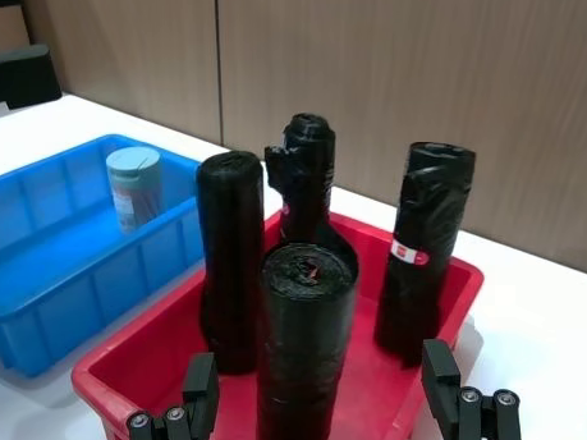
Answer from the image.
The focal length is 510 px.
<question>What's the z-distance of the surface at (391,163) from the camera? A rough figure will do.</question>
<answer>57 centimetres</answer>
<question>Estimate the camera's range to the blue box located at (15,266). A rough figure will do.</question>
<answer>47 centimetres</answer>
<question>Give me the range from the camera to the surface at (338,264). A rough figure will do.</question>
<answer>23 centimetres</answer>
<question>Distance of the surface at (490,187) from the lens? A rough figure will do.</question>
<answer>52 centimetres</answer>
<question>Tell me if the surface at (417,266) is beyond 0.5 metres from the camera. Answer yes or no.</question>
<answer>no</answer>
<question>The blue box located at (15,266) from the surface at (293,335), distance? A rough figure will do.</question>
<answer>35 centimetres</answer>
